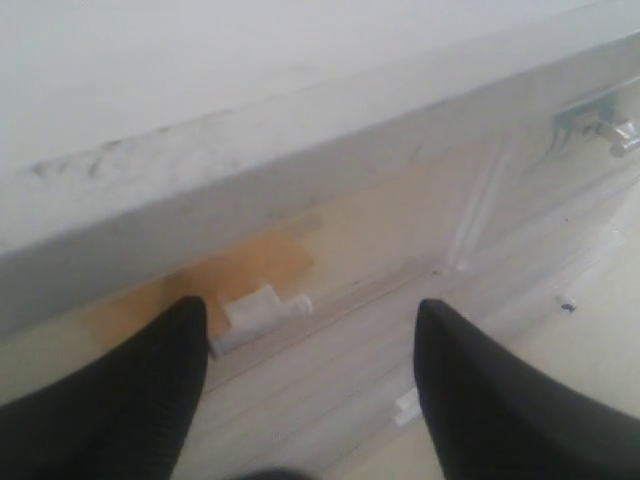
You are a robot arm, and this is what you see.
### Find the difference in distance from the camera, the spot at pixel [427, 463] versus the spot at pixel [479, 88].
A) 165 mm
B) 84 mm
A)

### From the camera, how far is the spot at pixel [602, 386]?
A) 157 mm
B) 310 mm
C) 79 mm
B)

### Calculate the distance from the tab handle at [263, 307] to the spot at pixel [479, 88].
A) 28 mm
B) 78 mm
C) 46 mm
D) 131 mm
B)

